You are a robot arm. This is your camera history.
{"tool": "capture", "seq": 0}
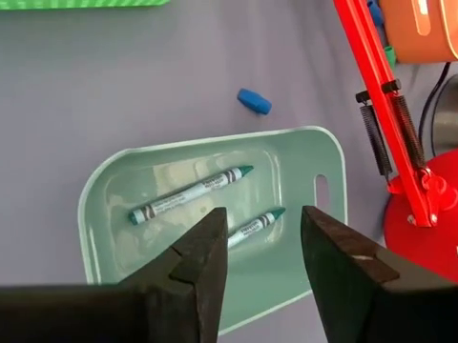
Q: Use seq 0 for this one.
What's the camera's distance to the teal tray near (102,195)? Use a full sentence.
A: The photo places the teal tray near (102,195) at a depth of 18.7 centimeters.
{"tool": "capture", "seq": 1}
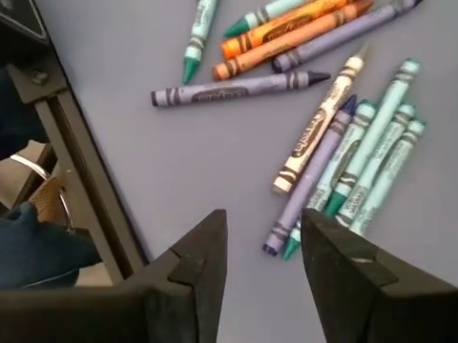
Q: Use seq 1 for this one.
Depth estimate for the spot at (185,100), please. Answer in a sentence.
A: The distance between the camera and the spot at (185,100) comes out to 16.0 centimeters.
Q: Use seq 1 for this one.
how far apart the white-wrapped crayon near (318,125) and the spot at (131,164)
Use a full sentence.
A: A string stretched from the white-wrapped crayon near (318,125) to the spot at (131,164) would measure 9.9 centimeters.
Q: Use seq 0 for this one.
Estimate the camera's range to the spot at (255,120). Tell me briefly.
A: The depth of the spot at (255,120) is 23.3 centimeters.
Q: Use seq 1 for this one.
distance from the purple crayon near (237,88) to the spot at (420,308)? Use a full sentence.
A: The vector from the purple crayon near (237,88) to the spot at (420,308) has a length of 13.0 centimeters.
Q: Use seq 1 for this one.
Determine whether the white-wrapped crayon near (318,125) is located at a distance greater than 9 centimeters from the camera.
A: Yes.
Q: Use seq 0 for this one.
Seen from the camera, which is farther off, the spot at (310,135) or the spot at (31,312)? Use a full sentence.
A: Ranking the spot at (310,135) and the spot at (31,312) by depth, the farther comes out as the spot at (310,135).
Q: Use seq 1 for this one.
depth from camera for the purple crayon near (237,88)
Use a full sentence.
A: The estimated depth of the purple crayon near (237,88) from the camera is 15.8 centimeters.
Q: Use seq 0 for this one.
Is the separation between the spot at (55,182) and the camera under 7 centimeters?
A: No.
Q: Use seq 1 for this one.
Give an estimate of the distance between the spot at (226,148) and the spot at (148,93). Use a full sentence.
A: The distance from the spot at (226,148) to the spot at (148,93) is 5.1 centimeters.
